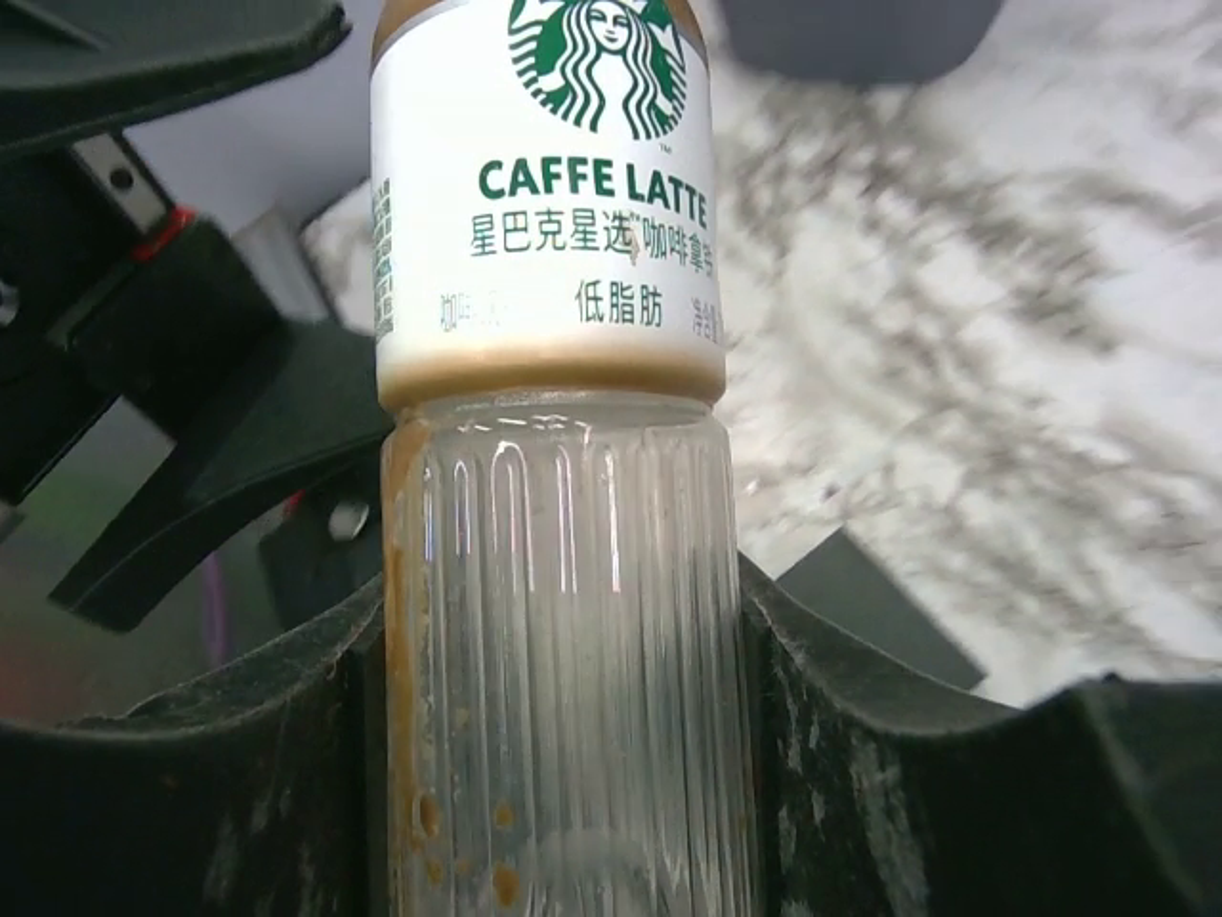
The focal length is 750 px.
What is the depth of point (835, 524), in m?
0.424
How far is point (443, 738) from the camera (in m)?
0.087
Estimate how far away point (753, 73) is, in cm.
59.3
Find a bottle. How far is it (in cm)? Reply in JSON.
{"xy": [566, 715], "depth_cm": 8.4}
